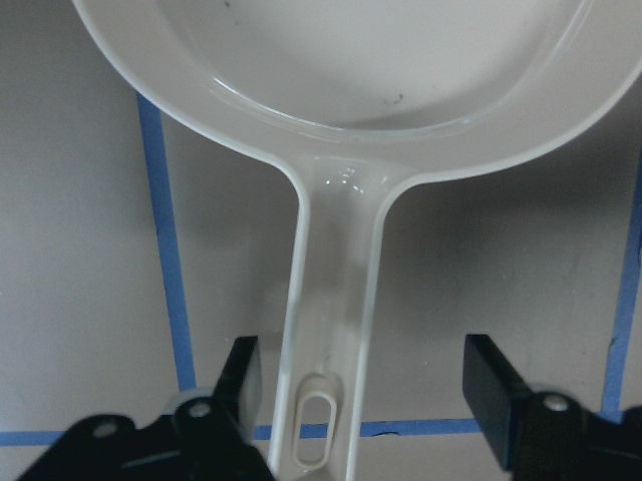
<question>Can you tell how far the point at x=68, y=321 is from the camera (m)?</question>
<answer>0.238 m</answer>
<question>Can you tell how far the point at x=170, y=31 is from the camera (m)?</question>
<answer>0.189 m</answer>
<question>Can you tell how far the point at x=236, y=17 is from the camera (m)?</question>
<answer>0.194 m</answer>
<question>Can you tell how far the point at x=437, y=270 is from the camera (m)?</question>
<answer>0.234 m</answer>
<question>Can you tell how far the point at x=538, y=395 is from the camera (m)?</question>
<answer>0.110 m</answer>
